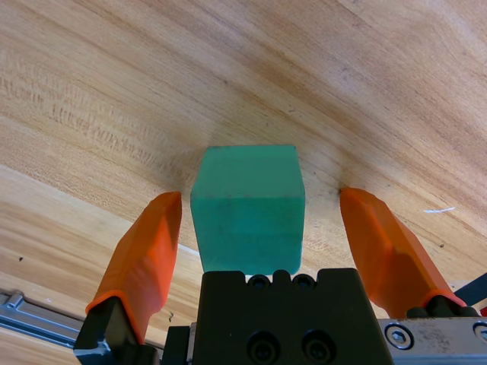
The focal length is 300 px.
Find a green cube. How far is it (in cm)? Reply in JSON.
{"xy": [247, 194], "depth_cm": 10.0}
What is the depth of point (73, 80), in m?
0.124
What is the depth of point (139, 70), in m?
0.120
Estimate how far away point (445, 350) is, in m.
0.068
